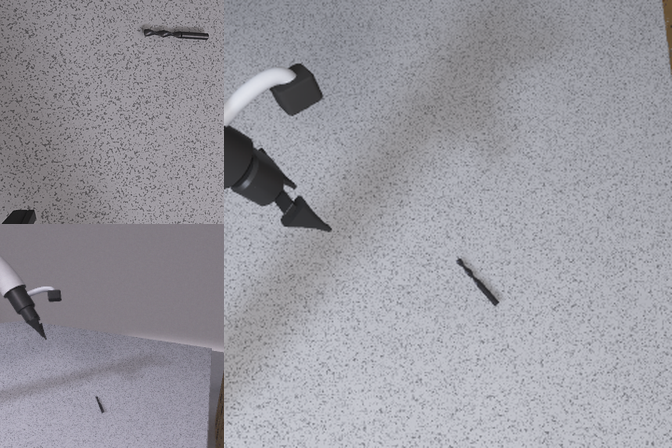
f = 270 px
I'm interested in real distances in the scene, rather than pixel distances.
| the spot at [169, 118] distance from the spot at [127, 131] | 4 cm. |
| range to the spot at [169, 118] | 26 cm. |
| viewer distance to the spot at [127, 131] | 25 cm. |
